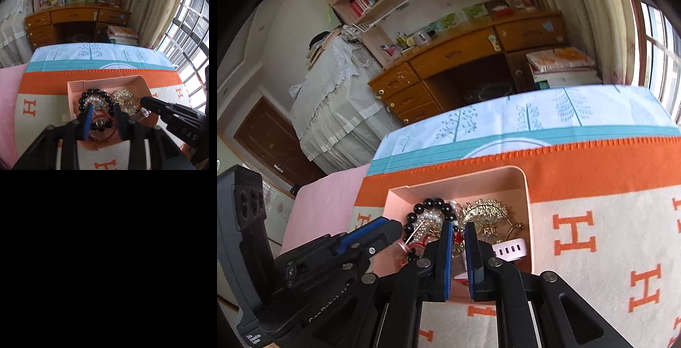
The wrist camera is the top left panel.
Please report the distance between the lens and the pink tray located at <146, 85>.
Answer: Roughly 19.2 centimeters
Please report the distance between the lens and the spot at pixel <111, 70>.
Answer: Roughly 25.3 centimeters
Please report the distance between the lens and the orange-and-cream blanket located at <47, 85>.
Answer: Roughly 19.8 centimeters
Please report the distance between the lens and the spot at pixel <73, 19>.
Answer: Roughly 64.1 centimeters
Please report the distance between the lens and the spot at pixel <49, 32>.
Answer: Roughly 69.1 centimeters
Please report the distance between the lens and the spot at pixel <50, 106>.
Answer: Roughly 17.4 centimeters
